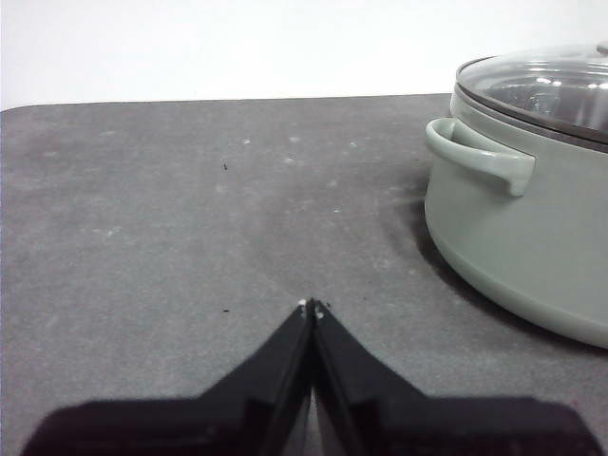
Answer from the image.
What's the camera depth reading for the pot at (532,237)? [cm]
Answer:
25.2
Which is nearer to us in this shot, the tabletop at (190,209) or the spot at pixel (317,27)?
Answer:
tabletop at (190,209)
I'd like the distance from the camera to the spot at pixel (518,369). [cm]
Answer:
26.7
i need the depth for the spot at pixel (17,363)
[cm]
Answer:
26.2
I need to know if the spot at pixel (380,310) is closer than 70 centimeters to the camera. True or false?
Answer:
True.
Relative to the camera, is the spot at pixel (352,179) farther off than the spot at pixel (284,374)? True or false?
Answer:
True.
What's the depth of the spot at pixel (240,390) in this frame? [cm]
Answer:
8.0
